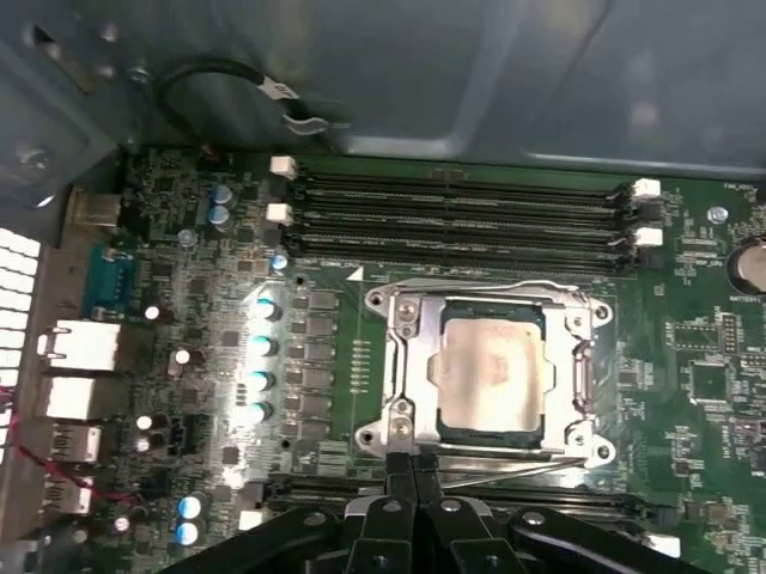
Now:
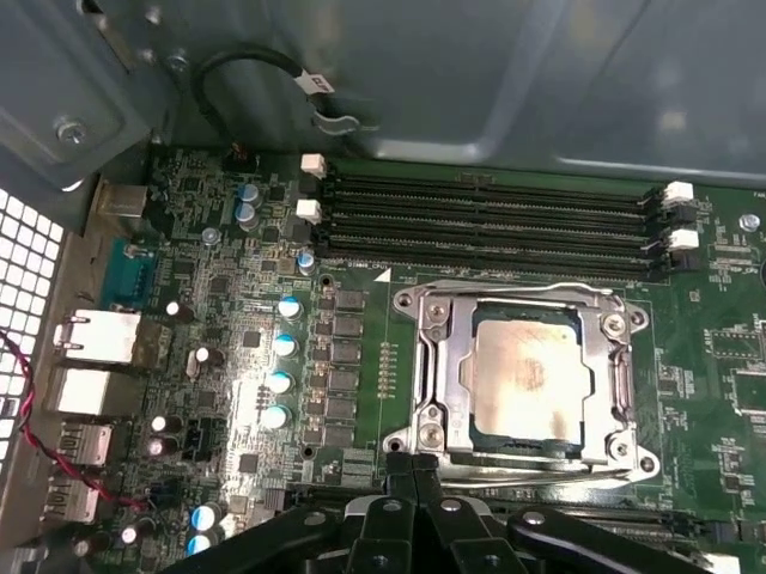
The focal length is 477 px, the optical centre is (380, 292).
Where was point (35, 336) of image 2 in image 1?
[20, 349]
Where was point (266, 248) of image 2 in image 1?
[241, 248]
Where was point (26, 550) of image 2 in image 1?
[28, 542]
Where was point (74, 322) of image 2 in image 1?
[57, 333]
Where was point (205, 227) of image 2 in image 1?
[181, 229]
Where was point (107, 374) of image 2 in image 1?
[91, 381]
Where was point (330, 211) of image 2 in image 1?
[302, 212]
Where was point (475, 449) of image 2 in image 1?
[442, 440]
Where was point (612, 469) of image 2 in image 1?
[569, 457]
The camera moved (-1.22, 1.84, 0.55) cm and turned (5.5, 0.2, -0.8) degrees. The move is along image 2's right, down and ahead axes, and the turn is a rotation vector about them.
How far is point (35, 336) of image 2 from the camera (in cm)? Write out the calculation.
Match in image 1: (20, 349)
Lens distortion: small
Corrected for the turn = (20, 349) rotated by (-5.5, -0.2, 0.8) degrees = (11, 391)
Shift in y = 391 - 336 = 55 px
Pixels from centre = 391 - 292 = 99 px
Depth = (focal length * move down - pixels from centre * move ahead) / shift = (477 * 1.84 - 99 * 0.55) / 55 = (877.68 - 54.45) / 55 = 823.23 / 55 = 15.0 cm
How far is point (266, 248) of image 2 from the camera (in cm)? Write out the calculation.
Match in image 1: (241, 248)
Lens distortion: small
Corrected for the turn = (241, 248) rotated by (-5.5, -0.2, 0.8) degrees = (240, 292)
Shift in y = 292 - 248 = 44 px
Pixels from centre = 292 - 292 = 0 px
Depth = (focal length * move down - pixels from centre * move ahead) / shift = (477 * 1.84 - 0 * 0.55) / 44 = (877.68 - 0) / 44 = 877.68 / 44 = 19.9 cm
